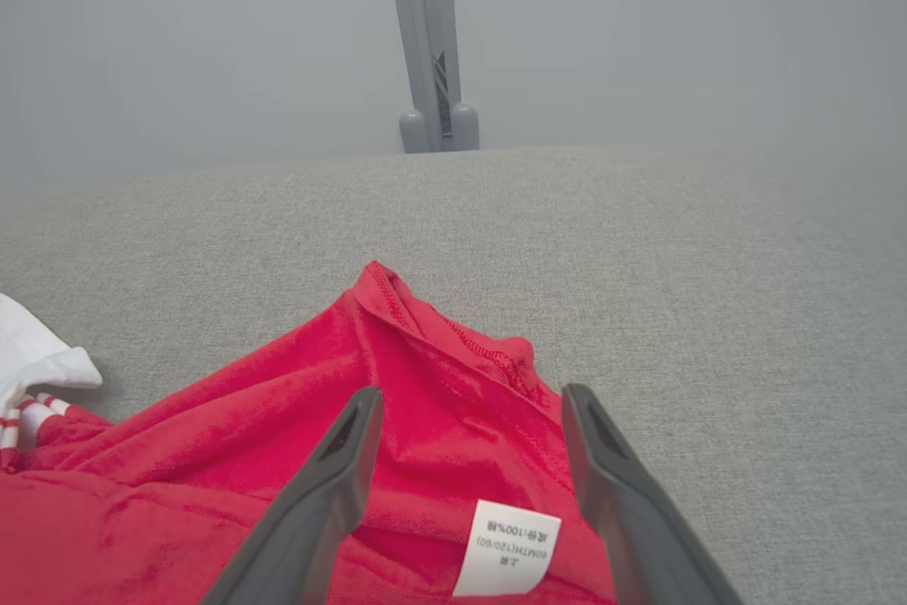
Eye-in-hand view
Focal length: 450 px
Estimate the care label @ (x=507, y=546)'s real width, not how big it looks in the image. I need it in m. 0.026 metres
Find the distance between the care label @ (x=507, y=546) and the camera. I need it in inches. 5.3 inches
